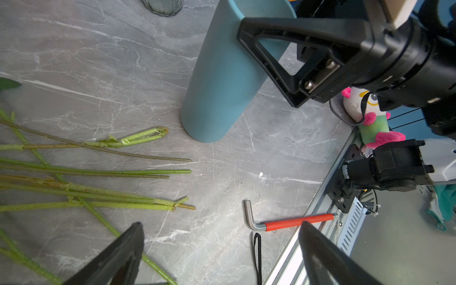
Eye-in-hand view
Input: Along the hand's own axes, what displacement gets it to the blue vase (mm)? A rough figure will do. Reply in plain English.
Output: Move 9 millimetres to the right, 66 millimetres up and 122 millimetres forward.
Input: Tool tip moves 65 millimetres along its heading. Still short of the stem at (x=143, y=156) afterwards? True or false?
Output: true
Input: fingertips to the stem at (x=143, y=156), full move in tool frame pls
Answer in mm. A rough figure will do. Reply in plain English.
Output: In the end effector's frame, the offset from the fingertips to the stem at (x=143, y=156) is 127 millimetres to the left, 53 millimetres down and 163 millimetres forward.
